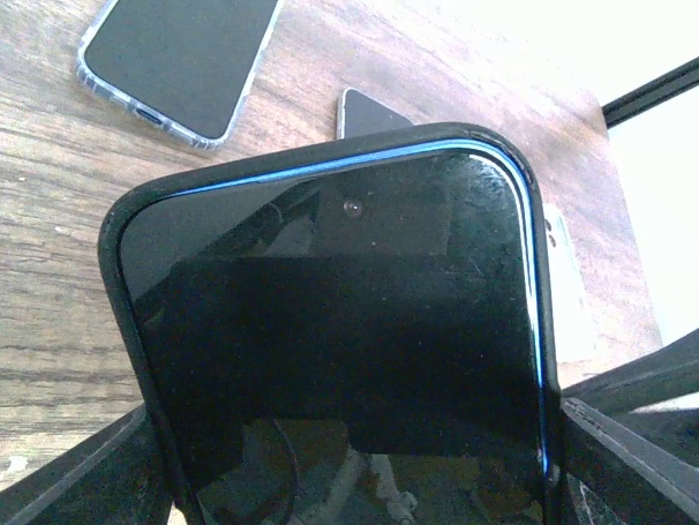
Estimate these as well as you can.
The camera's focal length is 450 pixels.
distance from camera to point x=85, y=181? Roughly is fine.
20 centimeters, roughly.
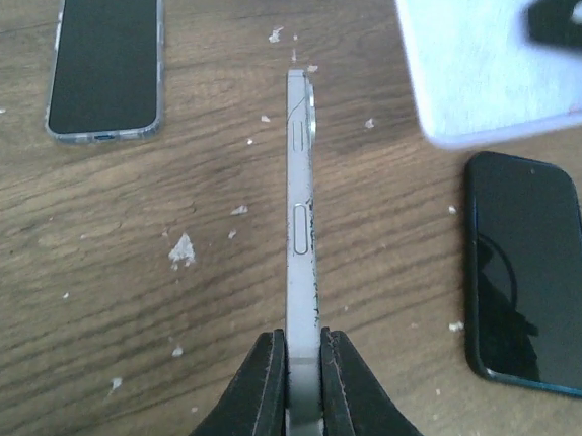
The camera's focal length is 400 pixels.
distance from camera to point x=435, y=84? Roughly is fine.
18 centimeters, roughly.
